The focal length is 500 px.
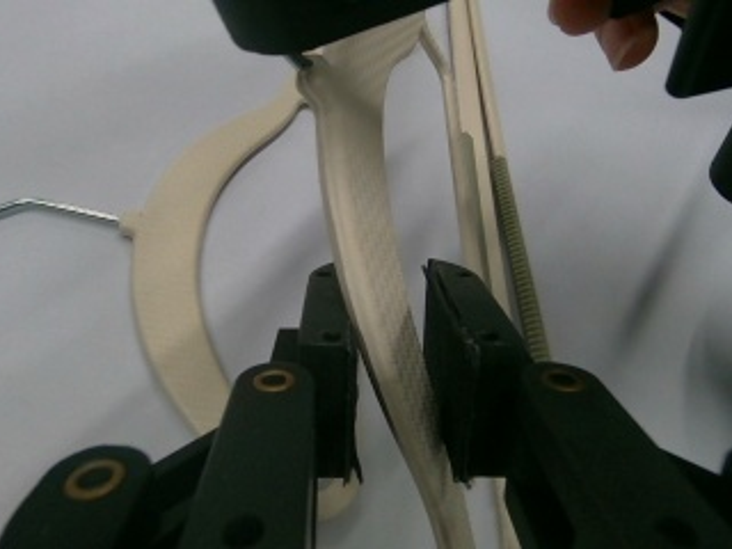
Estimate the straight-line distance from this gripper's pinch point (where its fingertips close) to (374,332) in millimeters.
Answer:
36

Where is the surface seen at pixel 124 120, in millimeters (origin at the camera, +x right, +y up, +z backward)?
(-84, 54, -167)

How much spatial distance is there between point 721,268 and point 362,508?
19.8cm

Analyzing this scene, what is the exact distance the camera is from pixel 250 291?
0.151 m

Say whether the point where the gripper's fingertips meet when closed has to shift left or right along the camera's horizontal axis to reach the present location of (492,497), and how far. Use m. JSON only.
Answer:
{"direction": "right", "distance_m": 0.029}

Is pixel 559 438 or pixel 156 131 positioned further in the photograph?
pixel 156 131

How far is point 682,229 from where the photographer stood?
23.4 centimetres

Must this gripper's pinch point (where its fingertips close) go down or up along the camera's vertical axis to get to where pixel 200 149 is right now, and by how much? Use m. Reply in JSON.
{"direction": "up", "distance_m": 0.051}

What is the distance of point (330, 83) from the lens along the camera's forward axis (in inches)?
3.09

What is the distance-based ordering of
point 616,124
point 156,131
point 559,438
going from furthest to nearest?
1. point 616,124
2. point 156,131
3. point 559,438

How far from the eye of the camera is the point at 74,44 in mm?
176

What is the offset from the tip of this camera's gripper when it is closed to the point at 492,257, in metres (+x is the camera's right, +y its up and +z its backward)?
(0.043, 0.014, -0.072)

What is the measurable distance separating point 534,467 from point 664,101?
291 millimetres

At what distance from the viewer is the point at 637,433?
0.062 meters

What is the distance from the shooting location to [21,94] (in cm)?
15.9

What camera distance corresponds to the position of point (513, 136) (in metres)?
0.230

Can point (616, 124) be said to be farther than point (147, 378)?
Yes

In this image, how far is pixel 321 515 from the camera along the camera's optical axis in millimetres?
125

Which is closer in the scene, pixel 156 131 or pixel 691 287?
pixel 156 131

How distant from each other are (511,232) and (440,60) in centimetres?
9.2

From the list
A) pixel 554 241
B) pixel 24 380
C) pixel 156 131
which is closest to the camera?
pixel 24 380

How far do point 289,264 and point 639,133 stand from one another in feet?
0.681

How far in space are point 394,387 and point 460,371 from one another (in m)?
0.011

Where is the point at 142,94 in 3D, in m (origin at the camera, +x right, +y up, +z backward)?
(-0.081, 0.065, -0.175)

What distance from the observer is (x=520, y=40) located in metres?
0.274

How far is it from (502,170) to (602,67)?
13.0cm

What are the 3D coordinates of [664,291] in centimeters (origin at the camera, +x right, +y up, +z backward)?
(12.2, -0.7, -21.0)
